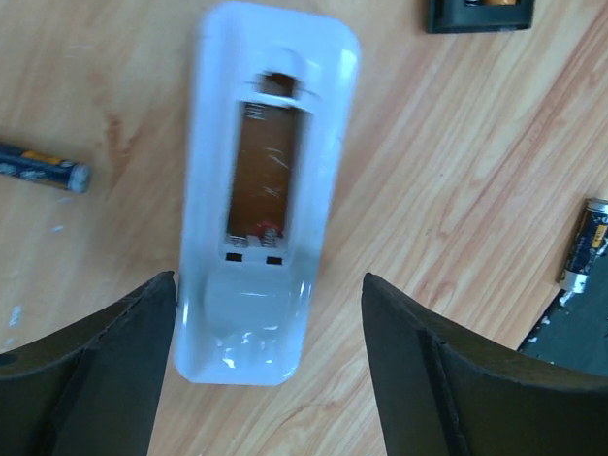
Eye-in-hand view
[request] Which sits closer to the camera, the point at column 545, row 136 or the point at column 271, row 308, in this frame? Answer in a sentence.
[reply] It's the point at column 271, row 308.
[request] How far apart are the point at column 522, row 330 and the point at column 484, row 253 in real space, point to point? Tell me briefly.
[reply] 0.051 meters
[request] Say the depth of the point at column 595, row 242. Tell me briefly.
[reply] Maybe 0.192 meters.
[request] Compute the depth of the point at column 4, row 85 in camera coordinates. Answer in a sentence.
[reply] I'd estimate 0.123 meters.
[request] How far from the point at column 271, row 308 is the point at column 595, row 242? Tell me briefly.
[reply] Estimated: 0.148 meters.
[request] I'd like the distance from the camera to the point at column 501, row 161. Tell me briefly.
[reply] Close to 0.177 meters.
